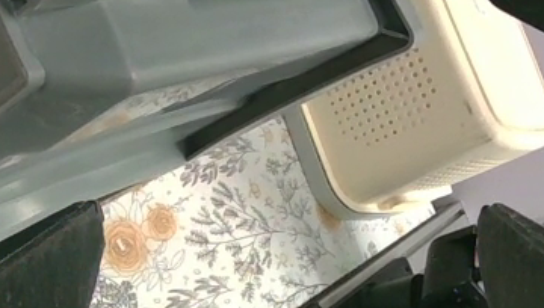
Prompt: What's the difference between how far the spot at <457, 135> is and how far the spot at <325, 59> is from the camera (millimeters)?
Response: 330

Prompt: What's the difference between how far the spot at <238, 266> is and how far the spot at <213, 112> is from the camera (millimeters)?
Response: 275

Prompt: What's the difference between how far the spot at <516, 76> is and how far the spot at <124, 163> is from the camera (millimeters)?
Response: 358

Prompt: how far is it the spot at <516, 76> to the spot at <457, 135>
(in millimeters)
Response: 130

